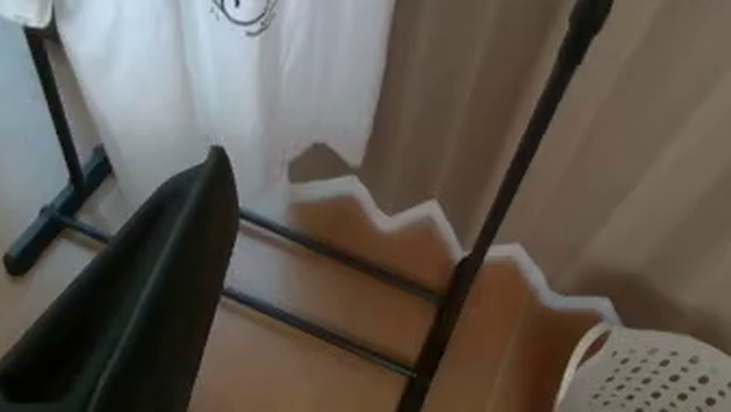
<question>Which would the camera see as farther away: the surface at (719,228) or the surface at (181,55)? Answer in JSON.</question>
<answer>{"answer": "surface at (719,228)"}</answer>
<question>Estimate depth: the surface at (406,126). [feet] Answer in JSON.</question>
<answer>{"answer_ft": 4.1}</answer>
<question>How far apart are the surface at (398,241) and the surface at (573,324) in real space, point to point in feet? Answer in JSON.</question>
<answer>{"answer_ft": 1.3}</answer>
<question>How far off is the surface at (98,207) from the surface at (181,55) in feet? Answer in JSON.</question>
<answer>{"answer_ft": 2.3}</answer>
